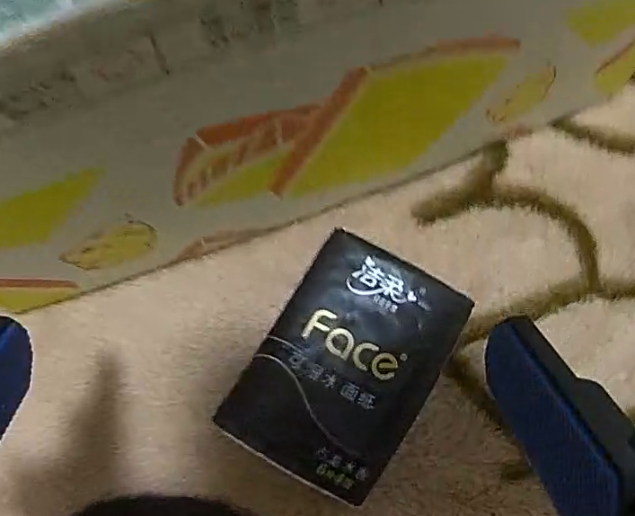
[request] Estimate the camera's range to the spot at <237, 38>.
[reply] 85 mm
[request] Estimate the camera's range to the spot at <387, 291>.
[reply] 147 mm
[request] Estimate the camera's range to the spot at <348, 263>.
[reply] 148 mm
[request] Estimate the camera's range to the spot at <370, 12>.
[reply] 92 mm
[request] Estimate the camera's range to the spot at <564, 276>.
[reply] 170 mm
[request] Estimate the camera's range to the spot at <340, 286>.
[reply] 147 mm
